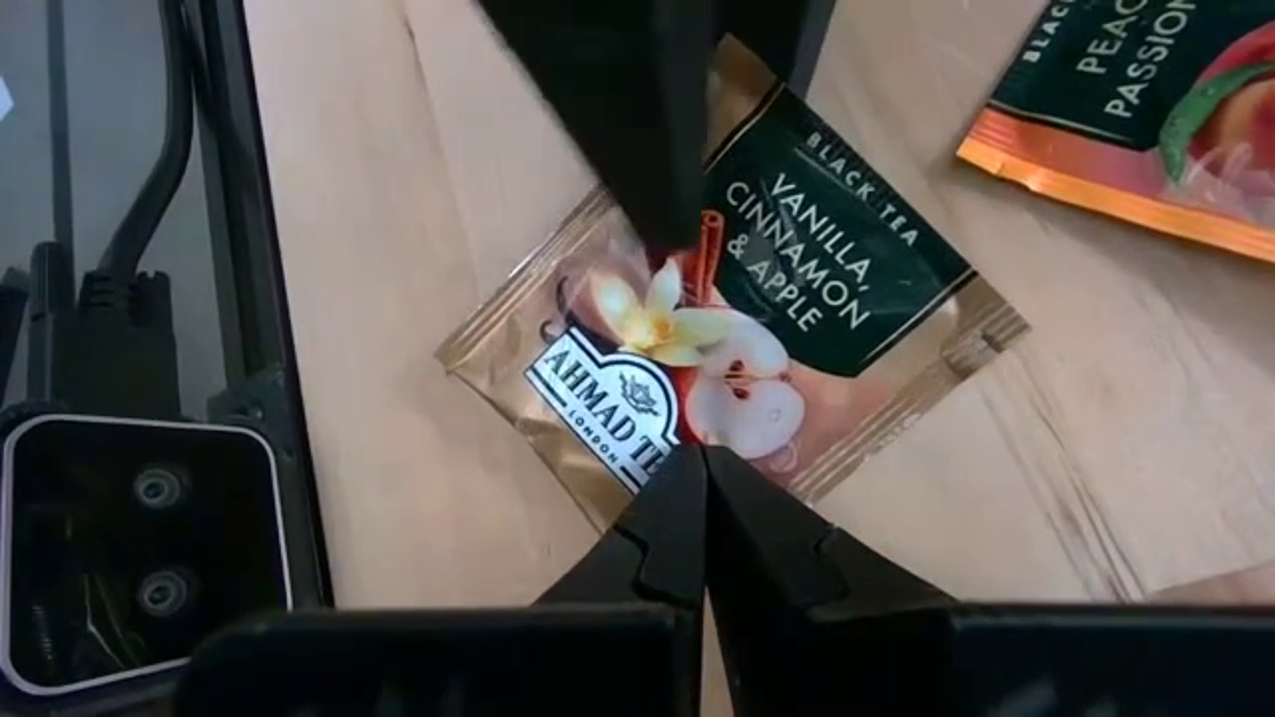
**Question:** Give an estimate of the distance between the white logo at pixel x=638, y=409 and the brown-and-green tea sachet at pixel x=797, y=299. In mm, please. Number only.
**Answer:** 27

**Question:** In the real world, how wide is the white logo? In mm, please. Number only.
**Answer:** 15

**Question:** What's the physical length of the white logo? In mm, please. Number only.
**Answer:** 24

